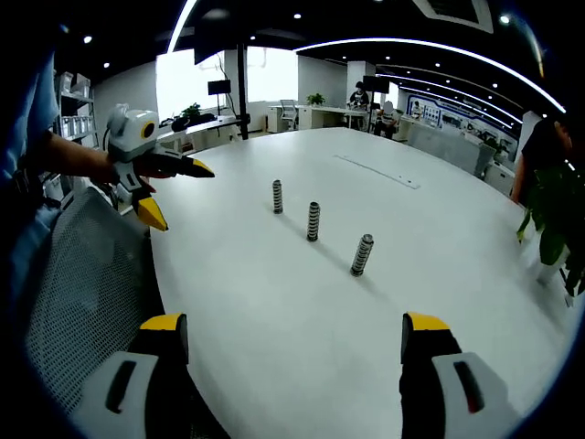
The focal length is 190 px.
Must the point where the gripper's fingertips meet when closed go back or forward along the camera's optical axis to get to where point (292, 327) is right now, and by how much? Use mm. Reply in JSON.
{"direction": "forward", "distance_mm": 47}

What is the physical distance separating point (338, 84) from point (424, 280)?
21.772 feet

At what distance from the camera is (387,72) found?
432.8 cm

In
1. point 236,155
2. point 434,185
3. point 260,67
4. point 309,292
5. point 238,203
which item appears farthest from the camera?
point 260,67

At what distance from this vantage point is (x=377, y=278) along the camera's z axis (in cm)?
22.0

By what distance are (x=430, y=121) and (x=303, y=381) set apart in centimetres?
738.4

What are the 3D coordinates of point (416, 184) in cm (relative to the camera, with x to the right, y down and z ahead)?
(33.8, -11.9, 45.8)

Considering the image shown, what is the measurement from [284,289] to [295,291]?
13mm

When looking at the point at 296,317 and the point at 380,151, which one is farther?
the point at 380,151

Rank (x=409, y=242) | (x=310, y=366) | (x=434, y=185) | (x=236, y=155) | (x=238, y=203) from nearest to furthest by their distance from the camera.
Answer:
(x=310, y=366)
(x=409, y=242)
(x=238, y=203)
(x=434, y=185)
(x=236, y=155)

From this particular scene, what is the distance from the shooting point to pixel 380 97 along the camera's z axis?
15.152 feet

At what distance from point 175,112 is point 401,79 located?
693.3cm

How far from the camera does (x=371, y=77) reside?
253.0 centimetres

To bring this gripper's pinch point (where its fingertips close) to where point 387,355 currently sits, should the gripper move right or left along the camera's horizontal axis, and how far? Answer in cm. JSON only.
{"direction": "right", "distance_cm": 8.5}

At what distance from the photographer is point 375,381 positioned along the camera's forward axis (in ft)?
0.398

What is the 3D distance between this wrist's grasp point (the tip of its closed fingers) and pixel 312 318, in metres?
0.065

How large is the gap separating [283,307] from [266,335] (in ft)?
0.120

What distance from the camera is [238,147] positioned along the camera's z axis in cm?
71.1

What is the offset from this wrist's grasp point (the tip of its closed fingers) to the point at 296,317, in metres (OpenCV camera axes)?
(-0.004, 0.032, 0.057)

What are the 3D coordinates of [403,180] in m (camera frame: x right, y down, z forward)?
(0.300, -0.128, 0.468)

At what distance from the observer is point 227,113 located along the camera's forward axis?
3.703 m

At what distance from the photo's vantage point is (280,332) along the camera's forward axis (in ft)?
0.553

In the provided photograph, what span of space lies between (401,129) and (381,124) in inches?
34.48

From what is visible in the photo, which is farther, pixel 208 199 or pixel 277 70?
pixel 277 70

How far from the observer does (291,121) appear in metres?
3.971

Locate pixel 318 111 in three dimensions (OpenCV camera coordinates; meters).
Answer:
(0.455, -2.343, 3.397)

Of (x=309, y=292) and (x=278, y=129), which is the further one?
(x=278, y=129)
